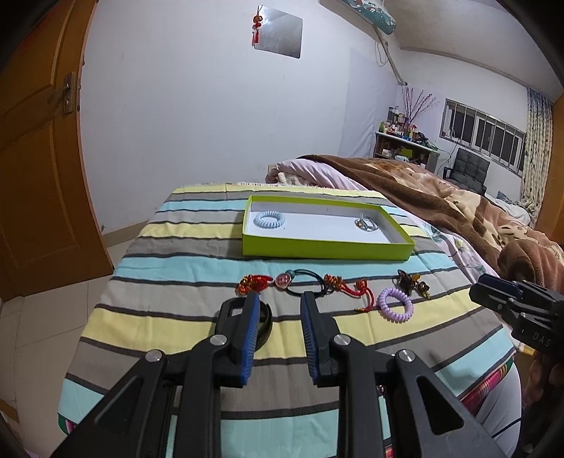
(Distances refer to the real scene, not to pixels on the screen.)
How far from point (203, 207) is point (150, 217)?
3.362ft

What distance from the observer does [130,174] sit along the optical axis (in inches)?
39.30

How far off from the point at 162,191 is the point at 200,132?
1.399ft

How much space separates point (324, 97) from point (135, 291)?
73.82 inches

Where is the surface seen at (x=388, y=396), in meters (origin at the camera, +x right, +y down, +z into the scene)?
(0.041, 0.057, 0.057)

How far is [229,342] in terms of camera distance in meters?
0.073

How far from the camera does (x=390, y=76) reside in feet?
5.801

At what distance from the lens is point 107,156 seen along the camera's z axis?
2.823ft

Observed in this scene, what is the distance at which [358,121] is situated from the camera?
73.09 inches

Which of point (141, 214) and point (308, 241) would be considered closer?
point (308, 241)

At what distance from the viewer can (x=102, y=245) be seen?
0.771 m

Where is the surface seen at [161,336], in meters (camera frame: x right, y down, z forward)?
(-0.116, 0.094, 0.178)

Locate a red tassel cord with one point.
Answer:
(349, 286)

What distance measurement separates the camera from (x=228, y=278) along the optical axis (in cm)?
26.1

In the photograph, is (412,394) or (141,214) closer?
(412,394)

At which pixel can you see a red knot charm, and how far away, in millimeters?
(253, 283), 246 millimeters

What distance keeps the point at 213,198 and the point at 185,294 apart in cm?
28.2

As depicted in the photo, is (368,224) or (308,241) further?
(368,224)

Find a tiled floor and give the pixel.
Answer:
(42,317)

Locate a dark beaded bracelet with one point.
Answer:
(412,282)

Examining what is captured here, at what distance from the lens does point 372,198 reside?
54.1cm

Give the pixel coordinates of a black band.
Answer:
[265,322]

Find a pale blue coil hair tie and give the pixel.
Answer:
(269, 219)
